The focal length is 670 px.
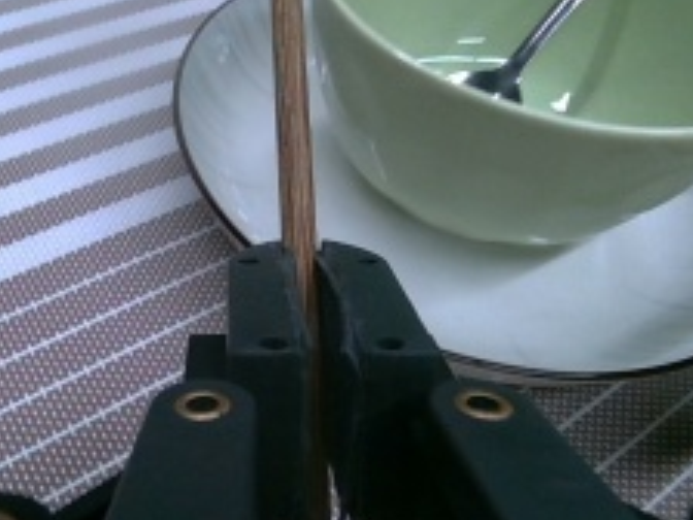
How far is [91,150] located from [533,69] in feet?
0.491

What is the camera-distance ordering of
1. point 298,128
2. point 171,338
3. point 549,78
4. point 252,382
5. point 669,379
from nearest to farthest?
point 252,382, point 298,128, point 171,338, point 669,379, point 549,78

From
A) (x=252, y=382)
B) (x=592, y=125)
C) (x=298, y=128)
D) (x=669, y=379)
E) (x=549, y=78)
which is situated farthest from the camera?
(x=549, y=78)

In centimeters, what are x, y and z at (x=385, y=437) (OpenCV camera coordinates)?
(0.4, 2.1, 8.1)

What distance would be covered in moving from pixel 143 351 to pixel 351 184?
84 millimetres

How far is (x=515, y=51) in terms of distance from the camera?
23.7cm

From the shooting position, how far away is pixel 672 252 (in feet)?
0.707

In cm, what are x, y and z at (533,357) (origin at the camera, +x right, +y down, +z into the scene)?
(4.6, 2.5, 18.1)

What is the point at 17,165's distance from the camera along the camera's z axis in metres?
0.201

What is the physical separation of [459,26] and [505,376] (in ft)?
0.416

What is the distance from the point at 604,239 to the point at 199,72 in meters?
0.134

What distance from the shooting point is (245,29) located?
226 mm

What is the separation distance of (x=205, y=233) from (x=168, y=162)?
1.28 inches

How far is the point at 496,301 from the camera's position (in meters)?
0.195

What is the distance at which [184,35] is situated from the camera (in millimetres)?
259

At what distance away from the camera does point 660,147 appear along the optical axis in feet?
0.477

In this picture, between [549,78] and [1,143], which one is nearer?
[1,143]

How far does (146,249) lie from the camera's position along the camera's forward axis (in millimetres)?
191

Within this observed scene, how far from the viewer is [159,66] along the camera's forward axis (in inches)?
9.63

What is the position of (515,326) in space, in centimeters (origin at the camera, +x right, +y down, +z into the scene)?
(4.4, 1.8, 19.0)

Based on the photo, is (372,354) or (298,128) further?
(298,128)

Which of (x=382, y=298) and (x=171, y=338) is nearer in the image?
(x=382, y=298)

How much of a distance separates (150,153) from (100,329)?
0.070 meters
